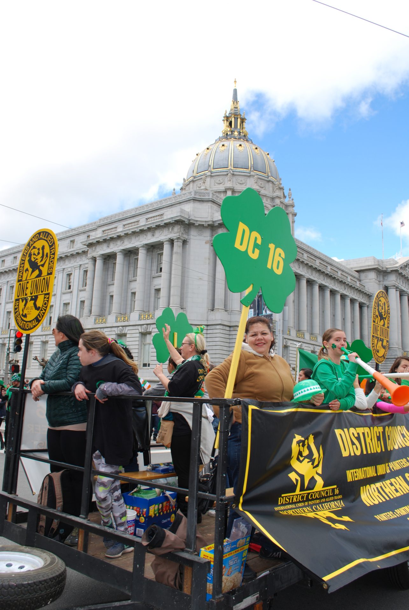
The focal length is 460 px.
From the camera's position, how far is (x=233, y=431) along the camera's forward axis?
3377 mm

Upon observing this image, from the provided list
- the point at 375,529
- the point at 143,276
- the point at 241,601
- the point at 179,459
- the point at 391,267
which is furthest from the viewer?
the point at 391,267

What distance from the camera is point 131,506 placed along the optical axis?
375 centimetres

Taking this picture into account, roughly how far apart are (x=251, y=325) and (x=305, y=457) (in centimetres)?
120

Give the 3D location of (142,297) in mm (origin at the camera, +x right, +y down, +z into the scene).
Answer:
(-6348, -761, 46719)

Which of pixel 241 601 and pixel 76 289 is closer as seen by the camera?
pixel 241 601

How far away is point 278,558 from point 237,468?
63cm

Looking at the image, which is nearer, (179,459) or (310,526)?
(310,526)

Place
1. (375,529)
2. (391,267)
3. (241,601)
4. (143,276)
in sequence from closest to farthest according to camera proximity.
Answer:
(241,601) → (375,529) → (143,276) → (391,267)

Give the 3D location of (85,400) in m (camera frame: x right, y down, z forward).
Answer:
(-0.91, 0.73, 3.52)

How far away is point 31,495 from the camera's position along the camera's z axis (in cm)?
720

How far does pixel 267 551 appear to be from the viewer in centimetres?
315

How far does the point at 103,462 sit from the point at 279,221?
243cm

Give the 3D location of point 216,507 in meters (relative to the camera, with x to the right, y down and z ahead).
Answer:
(0.07, 1.08, 2.45)

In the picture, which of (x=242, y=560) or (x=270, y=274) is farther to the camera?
(x=270, y=274)

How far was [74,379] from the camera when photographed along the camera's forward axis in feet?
13.3

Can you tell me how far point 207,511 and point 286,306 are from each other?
149 ft

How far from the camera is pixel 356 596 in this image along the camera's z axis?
3.76m

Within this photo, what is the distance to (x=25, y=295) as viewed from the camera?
189 inches

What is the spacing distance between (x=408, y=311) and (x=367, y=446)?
246 feet

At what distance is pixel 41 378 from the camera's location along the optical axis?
435 cm

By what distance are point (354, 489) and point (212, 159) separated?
65.5 metres

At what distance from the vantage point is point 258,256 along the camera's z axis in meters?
3.49
